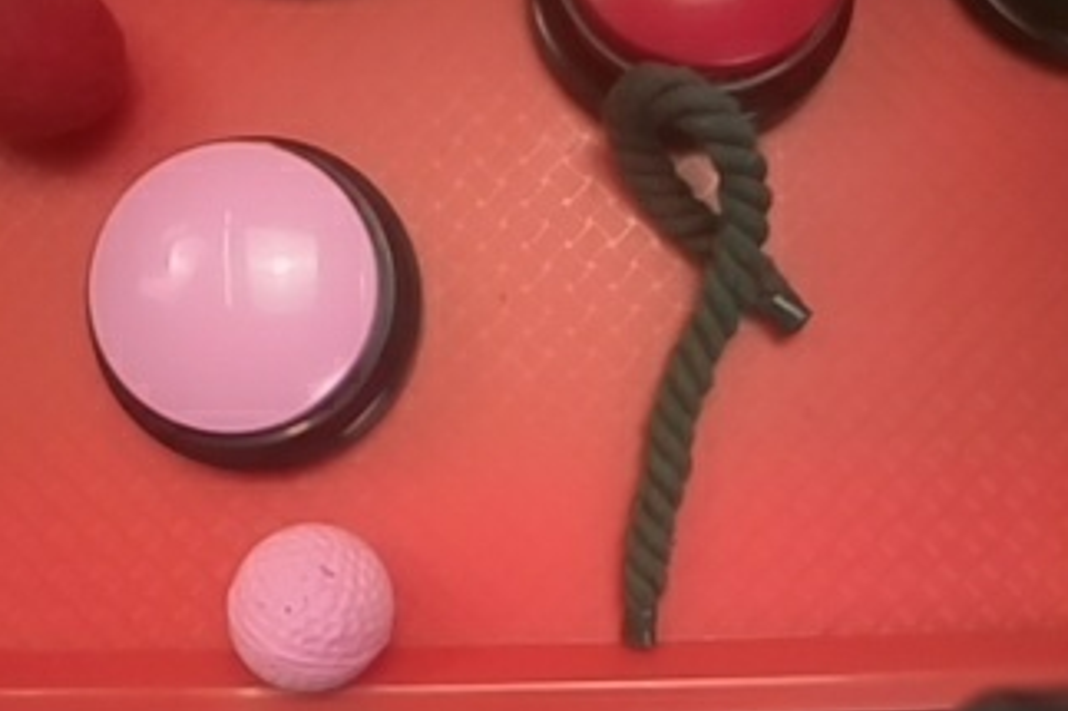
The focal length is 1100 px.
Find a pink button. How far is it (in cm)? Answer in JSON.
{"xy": [246, 292], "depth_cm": 25.8}
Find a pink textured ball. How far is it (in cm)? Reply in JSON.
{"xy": [315, 606], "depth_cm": 25.8}
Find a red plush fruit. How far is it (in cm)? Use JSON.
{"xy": [11, 44], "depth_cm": 25.7}
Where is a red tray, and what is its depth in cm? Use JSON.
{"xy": [967, 497], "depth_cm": 29.4}
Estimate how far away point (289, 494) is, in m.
0.29
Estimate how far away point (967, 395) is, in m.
0.29
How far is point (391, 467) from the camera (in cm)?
29.3
